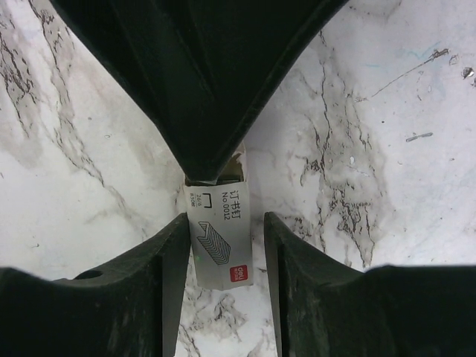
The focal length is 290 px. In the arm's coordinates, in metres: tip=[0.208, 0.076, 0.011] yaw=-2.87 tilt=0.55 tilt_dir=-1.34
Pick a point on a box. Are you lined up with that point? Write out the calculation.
Box: at (219, 212)
Spot straight below the gripper: (228, 218)
Offset right in the picture ≈ -0.004 m
Offset up in the picture ≈ 0.011 m
Picture right, in the arm's axes = (cos(yaw), sin(yaw)) = (cos(-2.87), sin(-2.87)) = (-0.963, -0.268)
Picture up, in the arm's axes = (-sin(yaw), cos(yaw)) = (0.268, -0.963)
Move = offset right × picture right + offset up × picture up = -0.004 × (-0.963, -0.268) + 0.011 × (0.268, -0.963) = (0.007, -0.010) m
New position = tip + move = (0.208, 0.076) + (0.007, -0.010) = (0.215, 0.066) m
Length of the move = √(0.007² + (-0.010)²) = 0.012 m
Lined up (within 0.02 m)? 0.012 < 0.02, so yes
